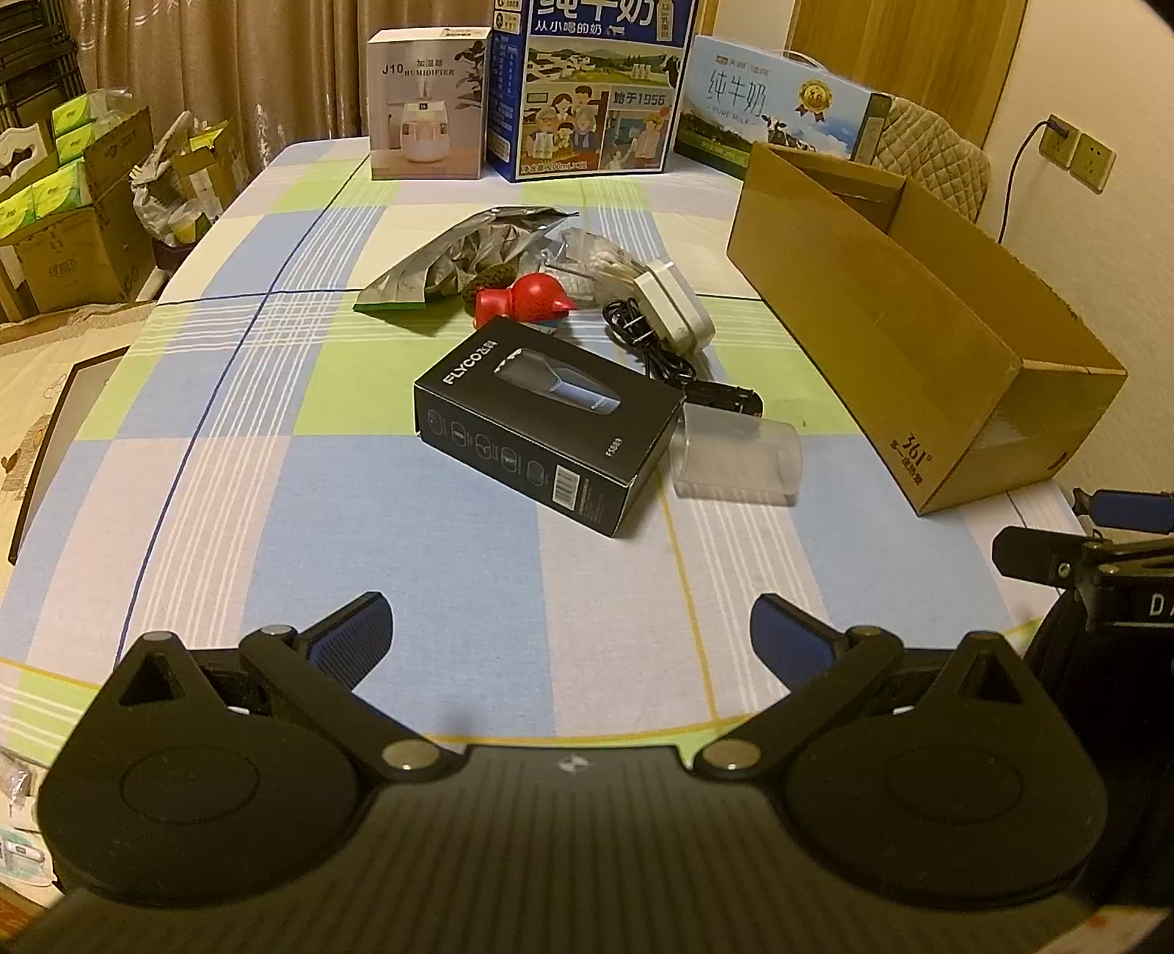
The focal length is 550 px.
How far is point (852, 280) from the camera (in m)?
0.343
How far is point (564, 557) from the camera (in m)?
0.272
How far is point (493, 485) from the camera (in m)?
0.298
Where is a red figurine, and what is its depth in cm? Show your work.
Pixel: (536, 299)
Endpoints: (476, 299), (571, 303)
Span in the image = √((571 - 476)² + (303 - 299)²) = 95 px
Actual span ≈ 6.7 cm
Distance = focal length · actual span / span in the image = 550 · 6.7 / 95 = 38.8 cm
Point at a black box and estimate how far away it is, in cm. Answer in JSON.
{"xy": [544, 415], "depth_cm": 27.3}
